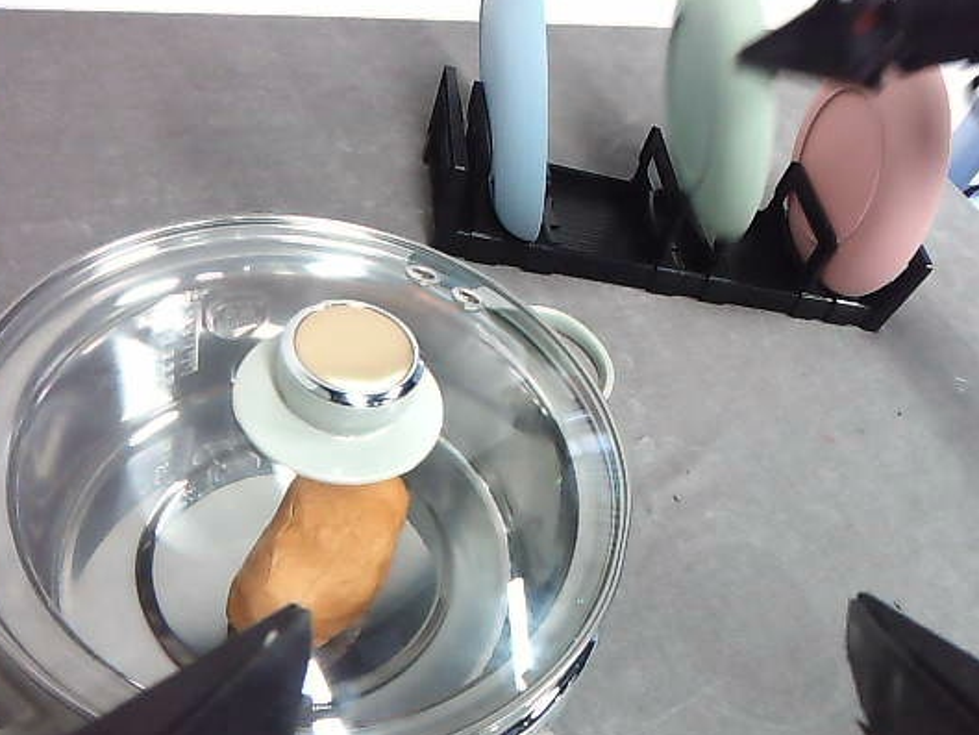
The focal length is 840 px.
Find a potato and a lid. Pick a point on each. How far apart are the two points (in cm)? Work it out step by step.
Potato: pixel (322, 554), depth ≈ 33.1 cm
Lid: pixel (130, 495), depth ≈ 37.3 cm
Gap across the image ≈ 10.0 cm
Depth gap = 37.3 - 33.1 = 4.2 cm
Total distance = √(gap across the image² + depth gap²) = √(10.0² + 4.2²) = 10.8 cm
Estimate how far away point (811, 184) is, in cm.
71.6
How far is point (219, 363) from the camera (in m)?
0.390
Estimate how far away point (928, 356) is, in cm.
76.7
